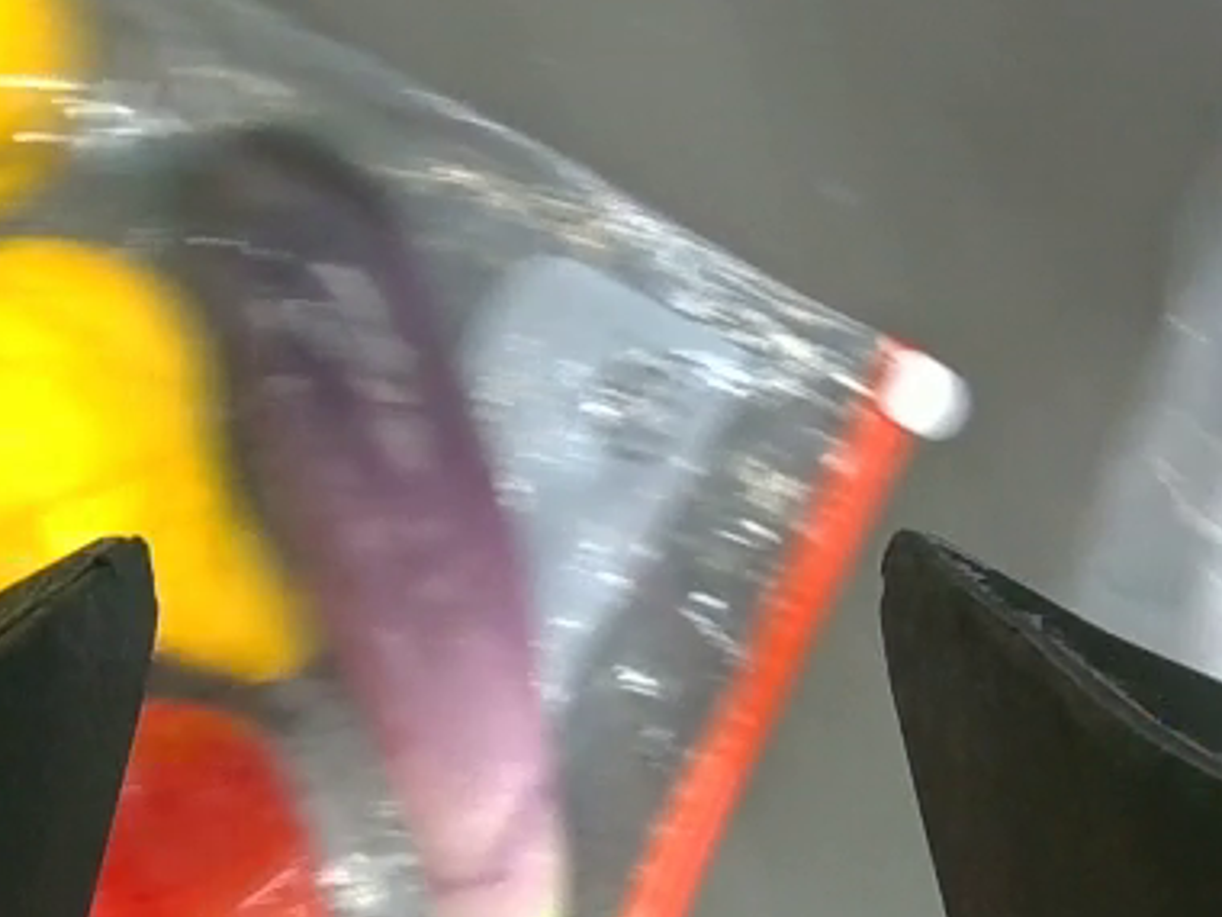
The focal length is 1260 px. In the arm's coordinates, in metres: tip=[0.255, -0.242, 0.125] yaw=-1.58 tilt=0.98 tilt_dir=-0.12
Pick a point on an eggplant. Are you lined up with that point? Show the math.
Eggplant: pixel (371, 464)
Where the gripper would land, going straight down: (453, 553)
Error right in the picture ≈ -0.015 m
Error up in the picture ≈ 0.016 m
Picture right, in the arm's axes = (cos(yaw), sin(yaw)) = (cos(-1.58), sin(-1.58)) = (-0.009, -1.000)
Picture up, in the arm's axes = (-sin(yaw), cos(yaw)) = (1.000, -0.009)
Move = error right × picture right + error up × picture up = -0.015 × (-0.009, -1.000) + 0.016 × (1.000, -0.009) = (0.016, 0.015) m
Goal = tip + move = (0.255, -0.242) + (0.016, 0.015) = (0.271, -0.227) m
Length of the move = √(0.016² + 0.015²) = 0.022 m
Lined up (within 0.02 m)? 0.022 ≥ 0.02, so no
